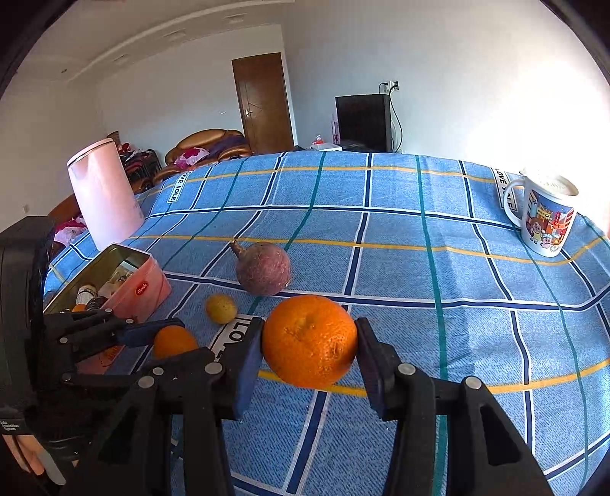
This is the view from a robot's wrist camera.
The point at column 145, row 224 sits 407 millimetres from the camera.
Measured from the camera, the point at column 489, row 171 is 275 millimetres away.
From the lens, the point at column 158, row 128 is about 2974 millimetres away.
